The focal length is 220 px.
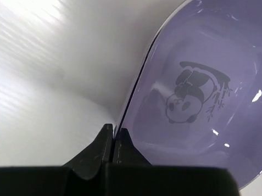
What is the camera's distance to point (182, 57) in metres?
0.155

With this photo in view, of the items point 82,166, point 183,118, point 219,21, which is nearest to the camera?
point 82,166

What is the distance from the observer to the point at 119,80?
0.157 meters

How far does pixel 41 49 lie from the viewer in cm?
13.9

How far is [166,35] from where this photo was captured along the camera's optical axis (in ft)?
0.487

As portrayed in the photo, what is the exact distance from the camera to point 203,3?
145 mm

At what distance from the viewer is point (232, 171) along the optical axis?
0.609 ft

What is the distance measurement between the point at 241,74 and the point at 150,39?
0.258 ft

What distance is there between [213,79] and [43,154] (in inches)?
5.72

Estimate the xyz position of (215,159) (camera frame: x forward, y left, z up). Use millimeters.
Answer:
(189, -74, -54)

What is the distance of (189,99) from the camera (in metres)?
0.167

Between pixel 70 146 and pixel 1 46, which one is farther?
pixel 70 146

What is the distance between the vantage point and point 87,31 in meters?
0.140

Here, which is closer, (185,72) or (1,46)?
(1,46)

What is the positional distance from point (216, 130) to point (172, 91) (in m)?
0.059

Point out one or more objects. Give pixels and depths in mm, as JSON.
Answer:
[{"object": "lavender plate", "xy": [212, 99], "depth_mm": 173}]

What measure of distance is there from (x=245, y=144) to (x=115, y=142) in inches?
5.24

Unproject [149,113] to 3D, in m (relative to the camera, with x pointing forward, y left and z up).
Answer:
(0.166, -0.014, -0.012)
